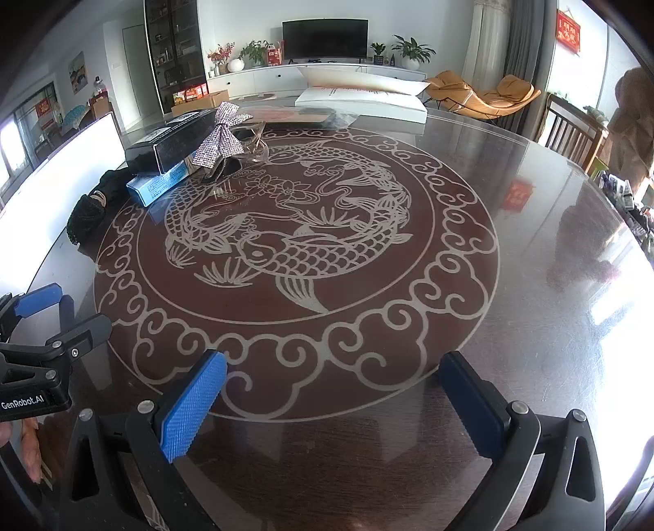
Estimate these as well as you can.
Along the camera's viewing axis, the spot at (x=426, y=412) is 0.099 m out.
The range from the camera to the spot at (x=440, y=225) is 0.173 m.
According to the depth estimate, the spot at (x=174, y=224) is 0.177 m from the camera.
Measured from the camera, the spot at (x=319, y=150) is 0.241 m away.
